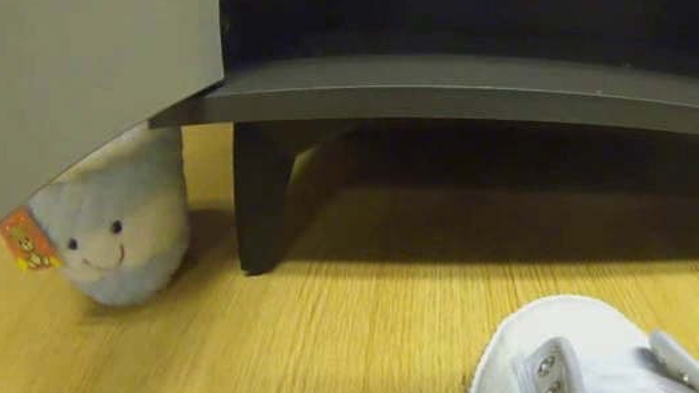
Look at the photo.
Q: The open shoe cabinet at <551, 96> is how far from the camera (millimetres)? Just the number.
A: 165
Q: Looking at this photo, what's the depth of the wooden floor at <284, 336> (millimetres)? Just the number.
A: 216
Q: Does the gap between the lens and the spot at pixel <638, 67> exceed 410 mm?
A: nope
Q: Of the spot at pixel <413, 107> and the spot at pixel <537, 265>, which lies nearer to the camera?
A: spot at pixel <413, 107>
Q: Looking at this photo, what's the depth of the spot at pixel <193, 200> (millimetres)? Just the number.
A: 363
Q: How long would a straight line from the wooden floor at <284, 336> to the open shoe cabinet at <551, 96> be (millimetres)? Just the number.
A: 189
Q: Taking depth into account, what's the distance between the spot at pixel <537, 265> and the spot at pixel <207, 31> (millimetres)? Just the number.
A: 234
